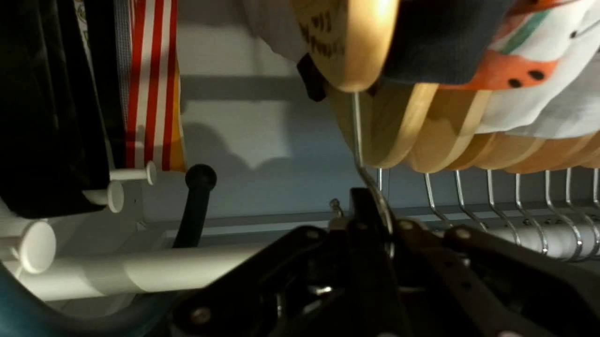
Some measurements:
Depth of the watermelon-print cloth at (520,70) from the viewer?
about 14.5 centimeters
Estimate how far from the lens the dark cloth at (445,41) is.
about 13.5 centimeters
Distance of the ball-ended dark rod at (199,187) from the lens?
about 31.5 centimeters
